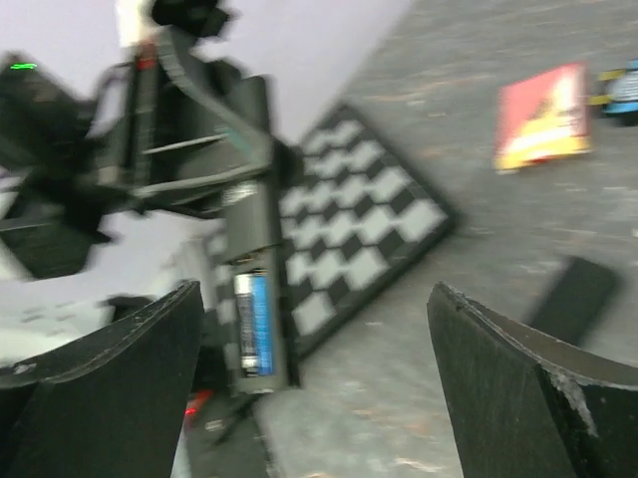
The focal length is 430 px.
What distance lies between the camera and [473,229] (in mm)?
386

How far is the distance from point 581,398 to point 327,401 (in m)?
0.365

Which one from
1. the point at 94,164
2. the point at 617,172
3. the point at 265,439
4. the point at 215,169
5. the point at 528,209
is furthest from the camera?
the point at 265,439

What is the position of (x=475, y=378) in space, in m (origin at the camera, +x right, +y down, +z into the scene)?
(0.038, 0.034, 0.103)

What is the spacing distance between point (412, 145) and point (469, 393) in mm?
423

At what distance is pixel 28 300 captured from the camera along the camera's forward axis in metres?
0.438

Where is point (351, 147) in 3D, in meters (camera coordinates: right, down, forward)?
(0.041, -0.114, 0.541)

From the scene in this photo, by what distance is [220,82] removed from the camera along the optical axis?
0.257 m

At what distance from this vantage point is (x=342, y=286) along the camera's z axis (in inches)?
17.07

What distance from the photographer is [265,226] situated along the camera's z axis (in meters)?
0.190

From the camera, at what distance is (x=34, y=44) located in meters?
0.567

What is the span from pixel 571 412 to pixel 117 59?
0.697 metres

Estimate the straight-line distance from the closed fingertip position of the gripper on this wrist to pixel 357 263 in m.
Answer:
0.288

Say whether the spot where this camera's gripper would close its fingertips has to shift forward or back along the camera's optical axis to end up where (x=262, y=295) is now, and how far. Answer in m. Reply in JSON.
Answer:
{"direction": "forward", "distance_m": 0.037}

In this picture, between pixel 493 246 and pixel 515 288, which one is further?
pixel 493 246

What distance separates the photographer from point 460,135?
0.453m

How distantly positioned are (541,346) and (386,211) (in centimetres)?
35.7

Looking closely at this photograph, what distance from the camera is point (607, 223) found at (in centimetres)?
31.0

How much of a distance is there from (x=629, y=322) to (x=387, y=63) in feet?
1.559

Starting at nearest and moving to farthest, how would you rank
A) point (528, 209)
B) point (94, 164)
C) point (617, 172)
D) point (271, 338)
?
point (271, 338)
point (94, 164)
point (617, 172)
point (528, 209)

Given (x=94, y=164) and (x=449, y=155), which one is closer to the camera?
(x=94, y=164)

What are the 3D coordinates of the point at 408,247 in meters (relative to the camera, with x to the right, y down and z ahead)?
(0.083, 0.008, 0.400)

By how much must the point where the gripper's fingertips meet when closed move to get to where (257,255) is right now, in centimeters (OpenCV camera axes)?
(-2.6, -1.0, 4.2)

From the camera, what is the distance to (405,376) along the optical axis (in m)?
0.360

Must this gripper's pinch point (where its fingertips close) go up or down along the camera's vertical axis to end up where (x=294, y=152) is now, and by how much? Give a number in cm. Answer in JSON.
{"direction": "up", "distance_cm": 5.8}

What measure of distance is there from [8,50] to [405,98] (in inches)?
20.43

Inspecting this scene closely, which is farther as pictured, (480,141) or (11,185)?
(480,141)
